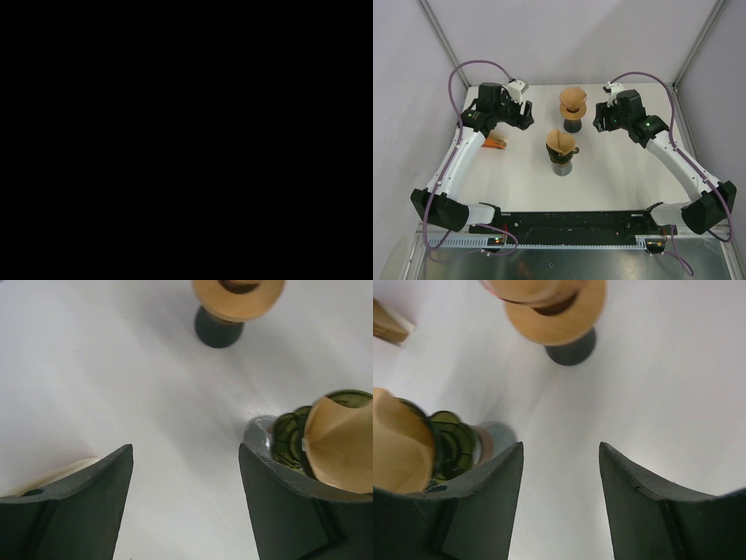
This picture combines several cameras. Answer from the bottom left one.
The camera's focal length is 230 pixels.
Would a move to the left bring the gripper in line with the green dripper located at column 288, row 437?
[1] No
[2] Yes
[1]
Need the left-right offset of the coffee filter located at column 341, row 449 wrt the fingertips.
[1] left 161 mm
[2] right 161 mm
[2]
